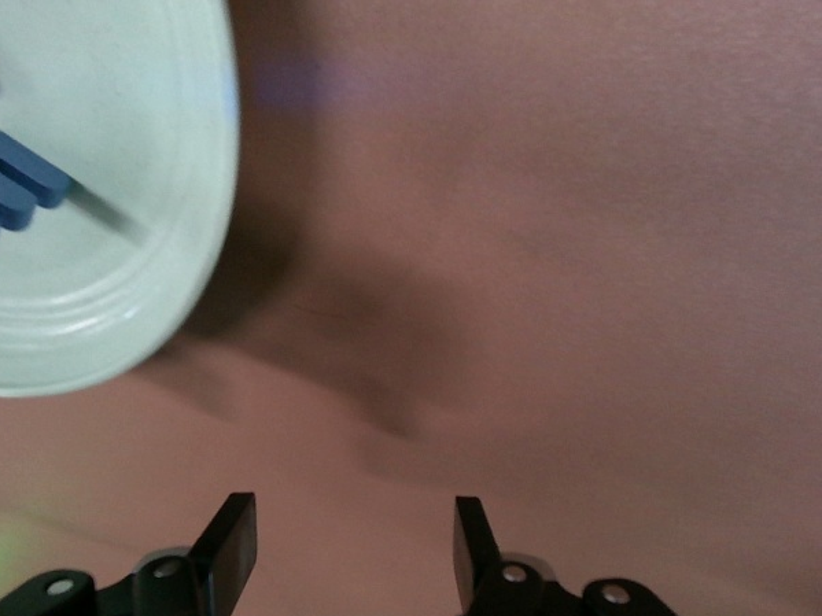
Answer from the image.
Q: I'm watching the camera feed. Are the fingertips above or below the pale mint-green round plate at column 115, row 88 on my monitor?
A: below
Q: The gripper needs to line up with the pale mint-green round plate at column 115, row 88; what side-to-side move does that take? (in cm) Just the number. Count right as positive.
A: -5.6
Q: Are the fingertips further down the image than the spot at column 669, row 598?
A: no
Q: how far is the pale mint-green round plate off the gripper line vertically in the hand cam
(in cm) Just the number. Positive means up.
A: 12.5
